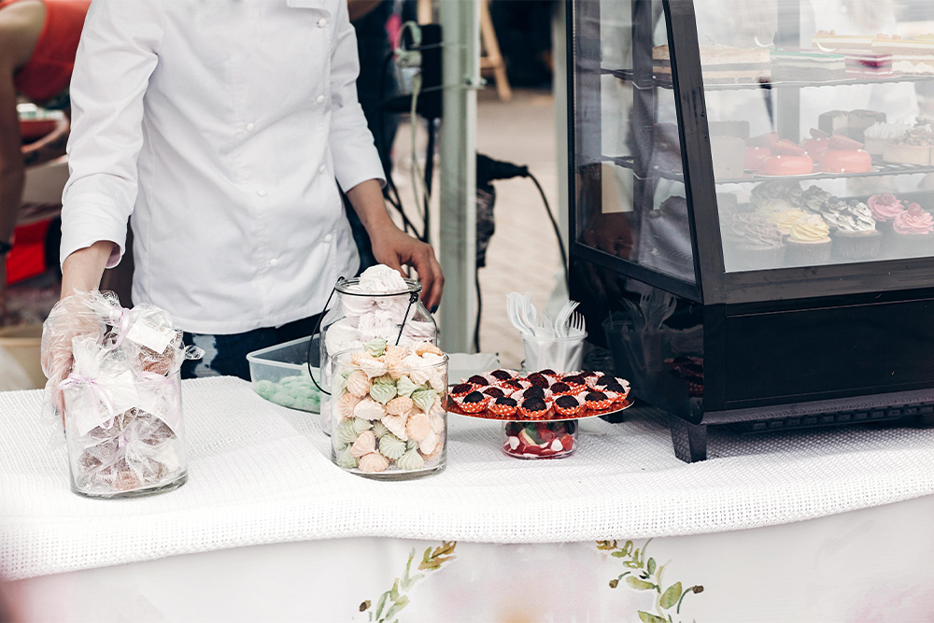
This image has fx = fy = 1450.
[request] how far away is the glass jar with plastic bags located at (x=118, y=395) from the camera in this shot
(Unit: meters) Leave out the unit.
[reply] 1.67
